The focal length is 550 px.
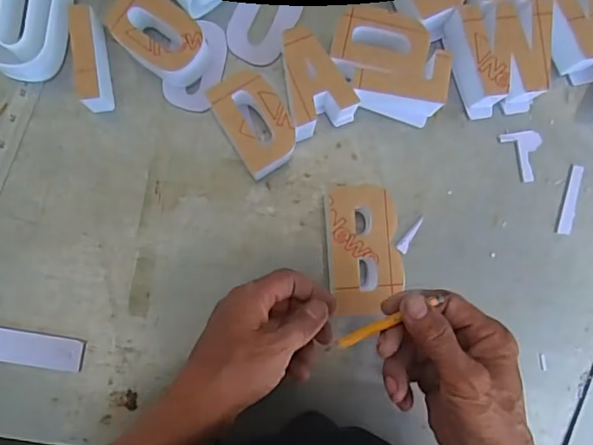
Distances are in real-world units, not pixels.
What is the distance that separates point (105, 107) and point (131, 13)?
0.086 metres

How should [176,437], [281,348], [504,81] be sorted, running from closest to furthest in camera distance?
[176,437]
[281,348]
[504,81]

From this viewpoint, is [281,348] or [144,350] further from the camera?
[144,350]

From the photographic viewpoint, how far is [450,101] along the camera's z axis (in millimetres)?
526

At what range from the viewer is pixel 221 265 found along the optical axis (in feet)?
1.648

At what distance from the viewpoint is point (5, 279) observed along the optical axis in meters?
0.492

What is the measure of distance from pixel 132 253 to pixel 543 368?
39.3 centimetres

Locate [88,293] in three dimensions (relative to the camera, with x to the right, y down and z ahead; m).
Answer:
(-0.186, 0.064, 0.493)

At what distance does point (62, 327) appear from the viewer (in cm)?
49.0

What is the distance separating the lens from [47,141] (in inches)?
19.66

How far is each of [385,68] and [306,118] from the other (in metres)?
0.083

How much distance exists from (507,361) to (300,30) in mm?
310

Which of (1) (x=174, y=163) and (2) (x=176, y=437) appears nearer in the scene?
(2) (x=176, y=437)

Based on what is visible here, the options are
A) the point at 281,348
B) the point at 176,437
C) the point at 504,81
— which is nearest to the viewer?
the point at 176,437

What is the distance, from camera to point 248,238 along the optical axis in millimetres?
503

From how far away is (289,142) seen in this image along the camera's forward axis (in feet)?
1.533

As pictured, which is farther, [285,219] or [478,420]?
[285,219]

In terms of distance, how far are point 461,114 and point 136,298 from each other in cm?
34.9

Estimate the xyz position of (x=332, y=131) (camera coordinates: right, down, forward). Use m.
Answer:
(0.034, -0.085, 0.511)

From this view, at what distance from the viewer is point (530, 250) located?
513mm

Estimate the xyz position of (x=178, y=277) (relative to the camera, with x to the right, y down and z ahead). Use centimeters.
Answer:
(-10.8, 5.0, 50.0)

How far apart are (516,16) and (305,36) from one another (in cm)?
18.9

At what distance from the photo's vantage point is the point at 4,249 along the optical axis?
492mm
